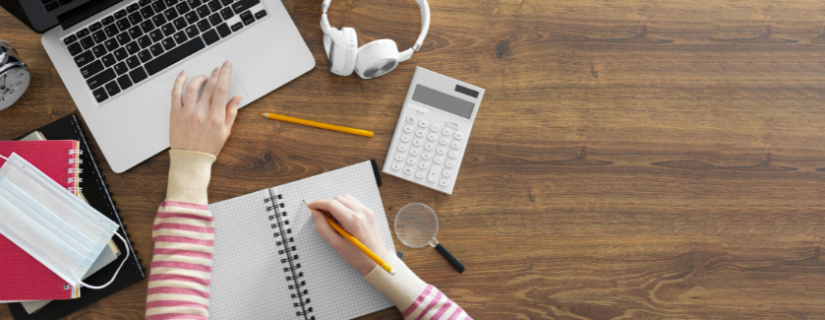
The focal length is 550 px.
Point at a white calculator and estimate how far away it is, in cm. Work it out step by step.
Pixel: (433, 130)
Edges: (416, 182), (449, 78)
Size in the image = sqrt((449 - 416)^2 + (182 - 78)^2) = 109 px
Actual size ≈ 16.7 cm
Depth = focal length * actual size / size in the image = 550 * 16.7 / 109 = 84.3 cm
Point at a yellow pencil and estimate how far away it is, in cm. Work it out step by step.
Pixel: (318, 124)
Edges: (259, 113), (372, 135)
Size in the image = sqrt((372 - 259)^2 + (135 - 113)^2) = 115 px
Actual size ≈ 17.4 cm
Depth = focal length * actual size / size in the image = 550 * 17.4 / 115 = 83.2 cm
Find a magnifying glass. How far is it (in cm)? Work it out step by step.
Pixel: (422, 230)
Edges: (401, 208), (462, 272)
Size in the image = sqrt((462 - 401)^2 + (272 - 208)^2) = 88 px
Actual size ≈ 13.3 cm
Depth = focal length * actual size / size in the image = 550 * 13.3 / 88 = 83.1 cm
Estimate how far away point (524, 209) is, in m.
0.850
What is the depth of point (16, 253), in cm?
74.8
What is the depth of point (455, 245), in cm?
83.6
